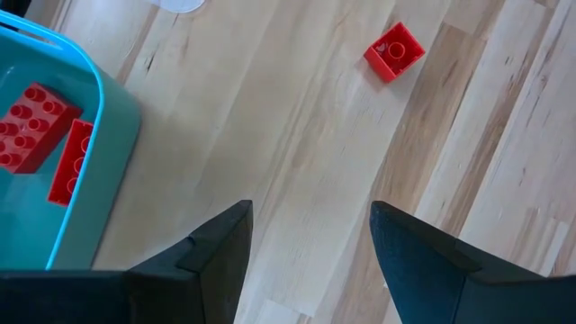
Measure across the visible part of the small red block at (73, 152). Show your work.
Actual span ≈ 6.4 cm
Endpoints: (57, 204), (84, 122)
Apparent span = sqrt((84 - 57)^2 + (204 - 122)^2) = 86 px
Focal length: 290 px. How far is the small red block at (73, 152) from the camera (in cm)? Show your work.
Distance = focal length * actual span / apparent span = 290 * 6.4 / 86 = 21.6 cm
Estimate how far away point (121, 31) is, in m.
0.238
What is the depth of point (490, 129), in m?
0.250
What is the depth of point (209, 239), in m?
0.072
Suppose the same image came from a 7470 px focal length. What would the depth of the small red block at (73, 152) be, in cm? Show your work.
Distance = focal length * actual span / apparent span = 7470 * 6.4 / 86 = 555.9 cm
